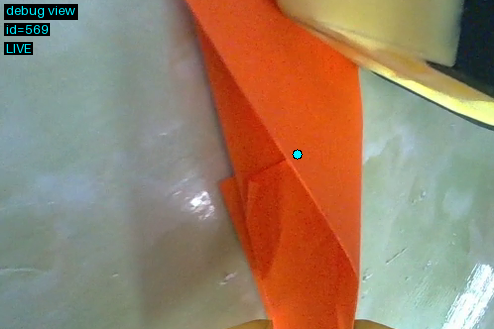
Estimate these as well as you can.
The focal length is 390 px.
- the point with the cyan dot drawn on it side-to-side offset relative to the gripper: left: 0.003 metres
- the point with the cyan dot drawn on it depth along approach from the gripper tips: 0.014 metres
